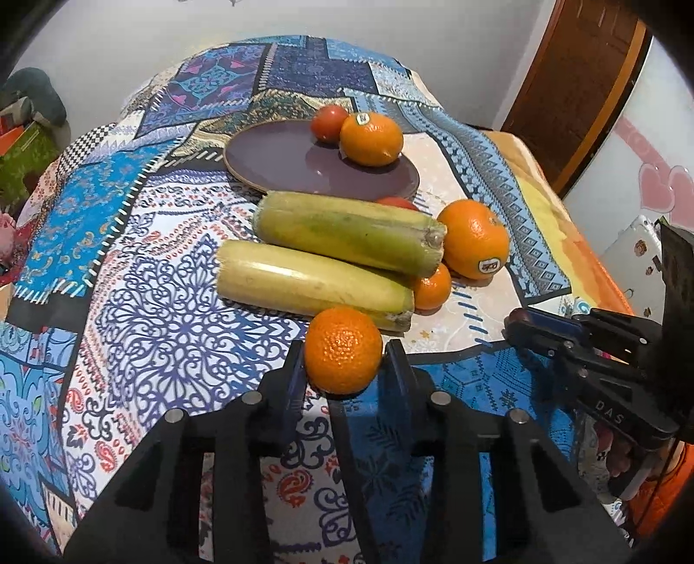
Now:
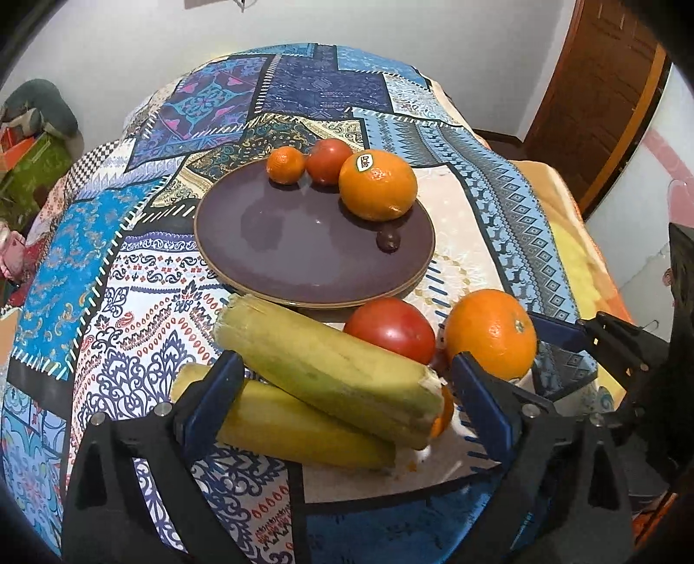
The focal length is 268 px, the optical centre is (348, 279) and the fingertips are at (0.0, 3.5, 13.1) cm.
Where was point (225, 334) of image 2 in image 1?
[267, 213]
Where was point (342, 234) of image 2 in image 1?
[344, 174]
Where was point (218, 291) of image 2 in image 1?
[246, 204]
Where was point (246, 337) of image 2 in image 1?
[287, 208]
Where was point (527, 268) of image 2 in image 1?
[497, 203]
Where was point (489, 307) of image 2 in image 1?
[468, 209]
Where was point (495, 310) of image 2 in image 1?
[472, 208]
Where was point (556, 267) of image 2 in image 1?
[522, 206]
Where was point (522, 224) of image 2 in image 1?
[491, 174]
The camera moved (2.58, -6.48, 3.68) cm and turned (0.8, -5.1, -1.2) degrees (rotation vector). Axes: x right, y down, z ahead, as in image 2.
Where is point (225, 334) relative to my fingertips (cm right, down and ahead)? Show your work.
Same point in image 1: (267, 213)
Lens distortion: too large to triangulate
Depth ≈ 11.8 cm
Right of the camera ≈ -6.0 cm
Down from the camera ≈ 2.7 cm
Offset = (right, down, depth) - fingertips = (-6.0, 2.7, 11.8) - (0.0, 3.5, 13.1) = (-6.0, -0.8, -1.3) cm
Between the fingers? no
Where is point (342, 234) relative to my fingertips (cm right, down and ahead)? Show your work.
Same point in image 1: (344, 174)
Lens distortion: too large to triangulate
Depth ≈ 21.3 cm
Right of the camera = (x - centre x) * depth / focal length = (342 - 348) * 21.3 / 268 = -0.5 cm
Down from the camera = (y - centre y) * depth / focal length = (234 - 279) * 21.3 / 268 = -3.6 cm
Offset = (right, down, depth) - fingertips = (-0.5, -3.6, 21.3) - (0.0, 3.5, 13.1) = (-0.5, -7.1, 8.2) cm
Between the fingers? no
